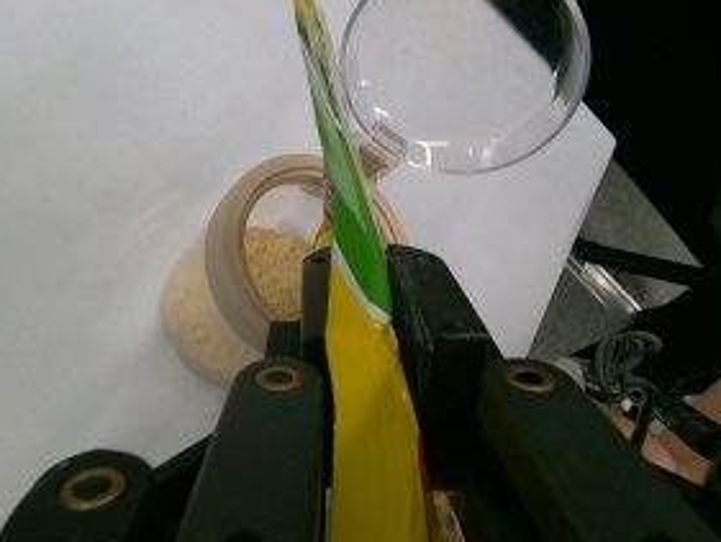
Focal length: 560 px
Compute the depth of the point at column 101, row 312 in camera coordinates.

The camera is 0.244 m from the point at column 101, row 312.

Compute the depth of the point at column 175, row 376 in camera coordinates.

The camera is 0.253 m from the point at column 175, row 376.

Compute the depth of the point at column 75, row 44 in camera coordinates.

The camera is 0.274 m from the point at column 75, row 44.

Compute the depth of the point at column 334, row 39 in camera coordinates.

The camera is 0.367 m from the point at column 334, row 39.

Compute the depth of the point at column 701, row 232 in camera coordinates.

The camera is 1.334 m from the point at column 701, row 232.

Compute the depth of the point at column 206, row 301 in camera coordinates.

The camera is 0.255 m from the point at column 206, row 301.

